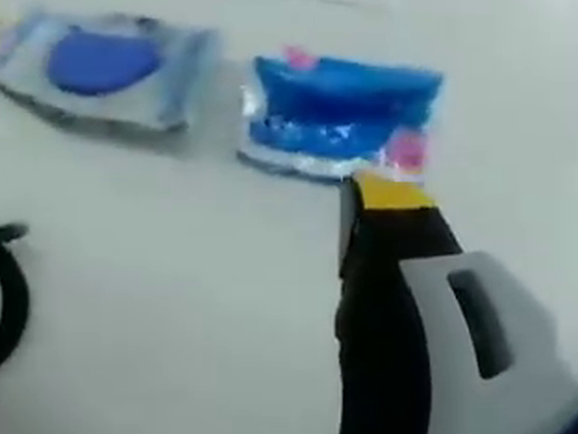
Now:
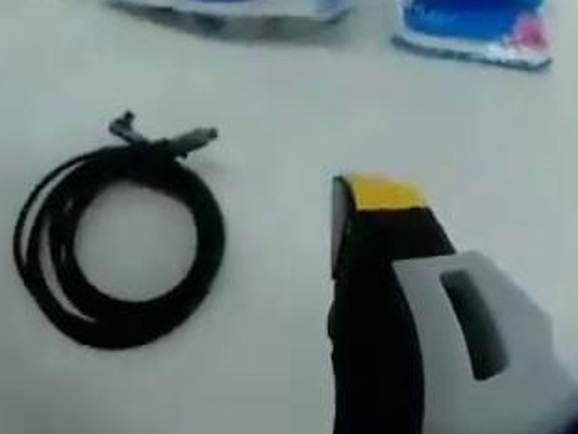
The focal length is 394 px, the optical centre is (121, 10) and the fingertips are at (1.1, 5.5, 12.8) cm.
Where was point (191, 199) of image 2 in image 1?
[3, 276]
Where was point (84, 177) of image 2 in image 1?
out of view
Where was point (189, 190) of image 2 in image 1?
[5, 268]
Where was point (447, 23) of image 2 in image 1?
[304, 136]
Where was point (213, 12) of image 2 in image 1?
[64, 107]
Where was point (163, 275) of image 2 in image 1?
out of view
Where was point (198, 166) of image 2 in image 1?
[17, 250]
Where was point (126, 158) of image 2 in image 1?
out of view
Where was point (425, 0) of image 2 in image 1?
[282, 112]
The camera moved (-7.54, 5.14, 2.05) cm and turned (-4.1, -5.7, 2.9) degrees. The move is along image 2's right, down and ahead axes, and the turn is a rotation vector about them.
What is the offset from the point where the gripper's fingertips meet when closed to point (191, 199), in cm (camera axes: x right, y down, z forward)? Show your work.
Same point in image 1: (3, 276)
Lens distortion: too large to triangulate
Depth by eye ≈ 17.6 cm
Right of the camera ≈ 3.5 cm
Down from the camera ≈ 9.3 cm
Offset = (right, down, depth) - fingertips = (3.5, 9.3, 17.6) - (1.1, 5.5, 12.8) = (2.4, 3.8, 4.8) cm
Is that point where the fingertips would close? no
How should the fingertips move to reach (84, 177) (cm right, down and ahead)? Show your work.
Same point in image 1: out of view, so can't triangulate
Depth by eye ≈ 19.8 cm
Right of the camera ≈ -2.0 cm
Down from the camera ≈ 9.0 cm
Offset = (right, down, depth) - fingertips = (-2.0, 9.0, 19.8) - (1.1, 5.5, 12.8) = (-3.1, 3.5, 7.0) cm
Is that point where the fingertips would close? no
